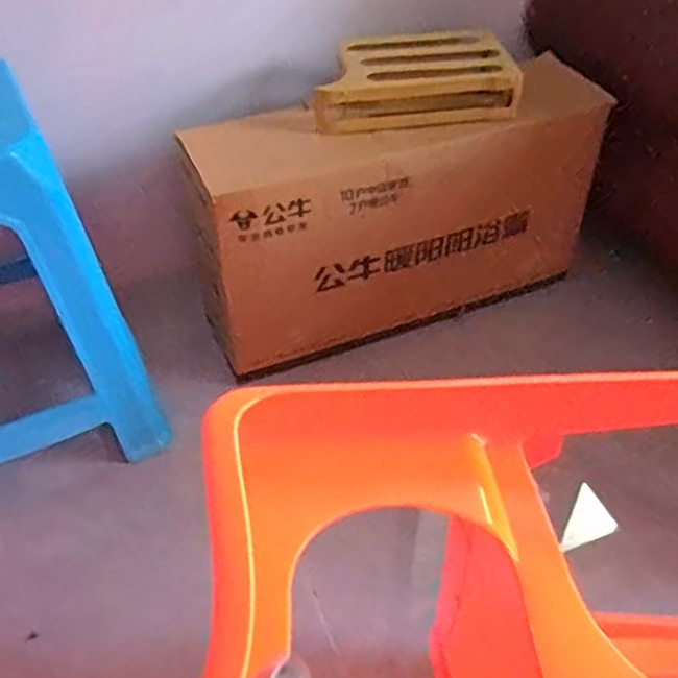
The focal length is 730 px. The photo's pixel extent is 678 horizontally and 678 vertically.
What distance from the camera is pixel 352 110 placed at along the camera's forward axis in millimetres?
1010

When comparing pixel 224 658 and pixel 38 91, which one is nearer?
pixel 224 658

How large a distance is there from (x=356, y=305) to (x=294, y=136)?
26.3 centimetres

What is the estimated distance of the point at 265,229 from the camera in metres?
0.954

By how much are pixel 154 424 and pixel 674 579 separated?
79.2 cm

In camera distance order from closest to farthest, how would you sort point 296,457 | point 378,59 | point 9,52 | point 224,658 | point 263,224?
point 224,658
point 296,457
point 263,224
point 378,59
point 9,52

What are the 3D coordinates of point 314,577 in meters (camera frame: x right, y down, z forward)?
(-0.030, 0.288, 0.876)

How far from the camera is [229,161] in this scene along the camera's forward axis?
39.58 inches

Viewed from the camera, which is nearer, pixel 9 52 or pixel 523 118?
pixel 523 118

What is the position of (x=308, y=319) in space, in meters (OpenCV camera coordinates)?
(-0.046, -0.029, 1.075)

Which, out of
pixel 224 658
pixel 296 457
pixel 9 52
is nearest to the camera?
pixel 224 658

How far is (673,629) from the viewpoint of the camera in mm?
790

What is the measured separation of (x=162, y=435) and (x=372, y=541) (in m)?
0.343

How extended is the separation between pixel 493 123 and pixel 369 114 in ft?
0.585

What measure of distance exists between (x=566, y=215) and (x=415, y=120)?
1.106ft

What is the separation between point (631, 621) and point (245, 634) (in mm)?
603

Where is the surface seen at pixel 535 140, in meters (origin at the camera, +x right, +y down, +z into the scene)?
(0.291, -0.294, 1.075)

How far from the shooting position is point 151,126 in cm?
140.3

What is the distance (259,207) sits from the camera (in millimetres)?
931

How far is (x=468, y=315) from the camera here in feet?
4.157

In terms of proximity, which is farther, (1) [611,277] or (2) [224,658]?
(1) [611,277]

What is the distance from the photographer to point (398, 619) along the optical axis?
0.846m

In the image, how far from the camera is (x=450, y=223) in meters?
1.083
